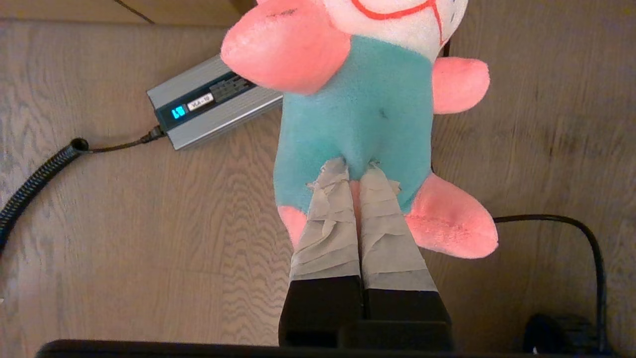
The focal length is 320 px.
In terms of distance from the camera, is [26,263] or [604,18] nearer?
[604,18]

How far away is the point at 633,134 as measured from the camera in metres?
0.527

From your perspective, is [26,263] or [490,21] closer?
[490,21]

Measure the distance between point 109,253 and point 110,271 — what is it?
0.118ft

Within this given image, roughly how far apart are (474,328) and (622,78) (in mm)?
485

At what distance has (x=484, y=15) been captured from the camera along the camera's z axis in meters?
0.517

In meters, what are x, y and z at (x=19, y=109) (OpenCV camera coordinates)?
(-0.540, -0.134, 0.583)

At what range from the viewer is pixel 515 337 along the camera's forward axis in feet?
1.895

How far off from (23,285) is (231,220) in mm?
443

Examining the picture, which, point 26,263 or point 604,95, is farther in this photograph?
point 26,263

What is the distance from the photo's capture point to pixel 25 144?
0.592 metres

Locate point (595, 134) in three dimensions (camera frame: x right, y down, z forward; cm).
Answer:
(46.2, -8.1, 53.0)

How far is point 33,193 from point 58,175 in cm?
5.1

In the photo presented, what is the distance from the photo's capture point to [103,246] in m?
0.610

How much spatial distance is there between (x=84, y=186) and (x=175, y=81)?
0.925ft

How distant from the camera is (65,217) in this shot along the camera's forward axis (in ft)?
1.988

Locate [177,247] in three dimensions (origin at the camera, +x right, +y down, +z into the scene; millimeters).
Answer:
(-261, 119, 600)

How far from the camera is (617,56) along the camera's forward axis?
514 mm

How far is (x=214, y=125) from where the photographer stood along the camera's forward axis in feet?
1.677

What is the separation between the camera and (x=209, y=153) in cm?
57.1

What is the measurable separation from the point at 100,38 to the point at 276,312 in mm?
578
